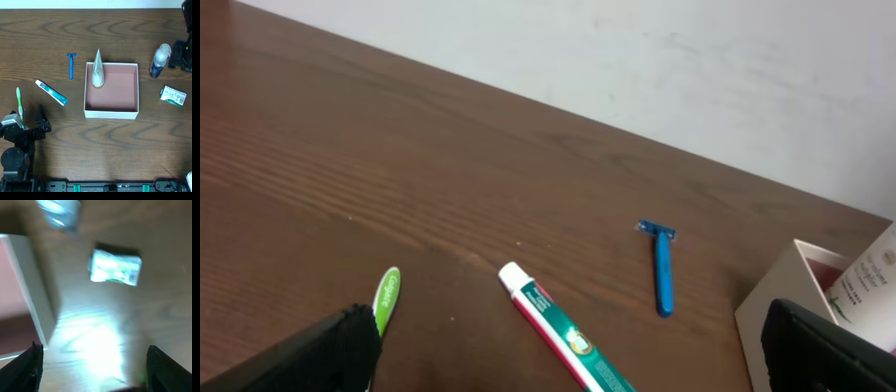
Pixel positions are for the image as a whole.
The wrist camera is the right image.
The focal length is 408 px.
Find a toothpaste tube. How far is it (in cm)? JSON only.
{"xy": [565, 341], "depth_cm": 26.4}
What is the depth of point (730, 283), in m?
0.391
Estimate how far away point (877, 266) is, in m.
0.259
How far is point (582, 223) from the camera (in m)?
0.400
